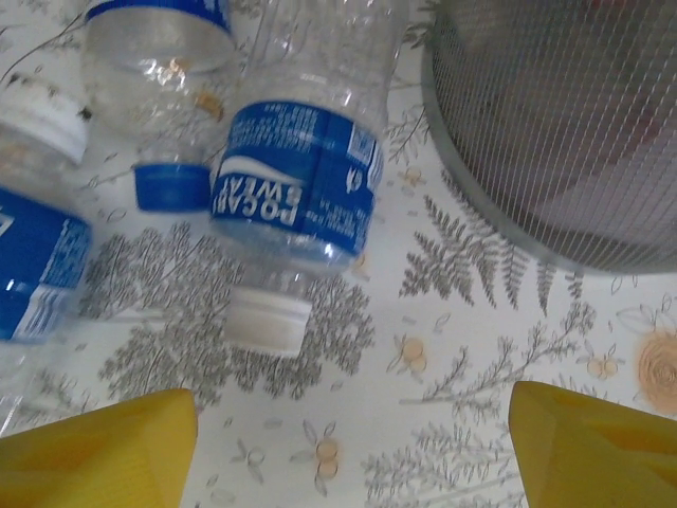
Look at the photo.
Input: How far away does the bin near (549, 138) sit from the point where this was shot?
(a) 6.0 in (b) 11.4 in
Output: a
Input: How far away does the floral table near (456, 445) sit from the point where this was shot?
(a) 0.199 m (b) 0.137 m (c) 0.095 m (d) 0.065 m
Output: a
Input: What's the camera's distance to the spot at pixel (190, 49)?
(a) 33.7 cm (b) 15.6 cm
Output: b
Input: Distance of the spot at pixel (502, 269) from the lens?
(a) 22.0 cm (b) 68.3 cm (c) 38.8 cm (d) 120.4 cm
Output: a
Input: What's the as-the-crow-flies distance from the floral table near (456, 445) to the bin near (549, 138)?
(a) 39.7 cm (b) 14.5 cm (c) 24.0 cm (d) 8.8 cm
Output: b
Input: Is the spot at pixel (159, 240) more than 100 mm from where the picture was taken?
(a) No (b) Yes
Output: b
